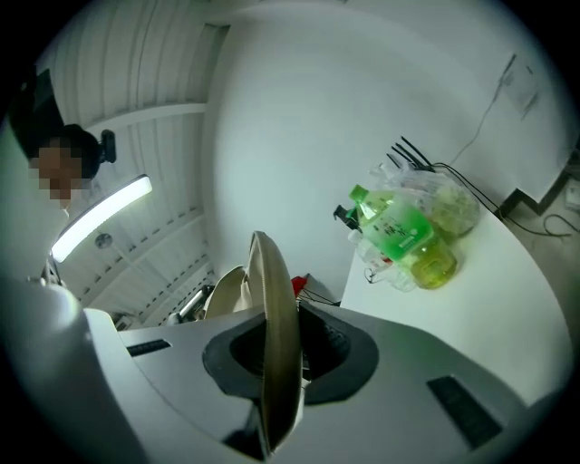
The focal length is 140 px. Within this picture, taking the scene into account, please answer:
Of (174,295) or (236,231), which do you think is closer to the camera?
(236,231)

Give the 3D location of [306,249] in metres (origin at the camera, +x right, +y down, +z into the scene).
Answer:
(0.159, 0.169, 1.495)

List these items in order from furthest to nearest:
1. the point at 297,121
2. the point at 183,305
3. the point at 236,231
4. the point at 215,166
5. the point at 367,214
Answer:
1. the point at 183,305
2. the point at 236,231
3. the point at 215,166
4. the point at 297,121
5. the point at 367,214

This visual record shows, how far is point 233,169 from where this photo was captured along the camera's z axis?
133.1 centimetres

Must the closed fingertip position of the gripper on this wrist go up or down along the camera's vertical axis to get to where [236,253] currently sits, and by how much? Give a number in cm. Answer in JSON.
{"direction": "down", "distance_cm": 29.7}

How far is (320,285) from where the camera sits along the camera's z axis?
177.5 centimetres

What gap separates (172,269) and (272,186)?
9.874 ft

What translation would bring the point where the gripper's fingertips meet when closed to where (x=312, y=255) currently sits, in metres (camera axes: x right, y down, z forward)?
(0.229, 0.180, 1.403)

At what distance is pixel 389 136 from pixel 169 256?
3.54 meters

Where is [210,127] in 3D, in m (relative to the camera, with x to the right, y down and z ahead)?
(-0.889, -1.168, 1.127)

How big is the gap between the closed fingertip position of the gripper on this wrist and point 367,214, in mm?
206

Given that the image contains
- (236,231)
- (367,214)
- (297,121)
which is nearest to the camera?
(367,214)

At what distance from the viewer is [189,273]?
9.721ft

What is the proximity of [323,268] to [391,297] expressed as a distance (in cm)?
123.3

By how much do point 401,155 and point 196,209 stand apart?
2793 mm

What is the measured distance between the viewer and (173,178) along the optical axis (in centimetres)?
140.5

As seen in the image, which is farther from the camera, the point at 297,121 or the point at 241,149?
the point at 241,149

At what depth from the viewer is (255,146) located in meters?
1.06

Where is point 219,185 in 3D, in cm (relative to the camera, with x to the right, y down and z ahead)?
(-92.7, -62.8, 156.9)

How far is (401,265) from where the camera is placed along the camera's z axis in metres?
0.24

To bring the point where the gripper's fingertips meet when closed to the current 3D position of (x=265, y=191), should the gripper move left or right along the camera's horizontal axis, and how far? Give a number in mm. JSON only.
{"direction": "left", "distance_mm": 254}

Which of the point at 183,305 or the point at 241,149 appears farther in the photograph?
the point at 183,305

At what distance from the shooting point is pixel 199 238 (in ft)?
9.04

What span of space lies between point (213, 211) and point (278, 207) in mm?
1291

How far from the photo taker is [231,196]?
1.58 m

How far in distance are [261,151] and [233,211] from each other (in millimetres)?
943

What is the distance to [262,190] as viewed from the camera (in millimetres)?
1314
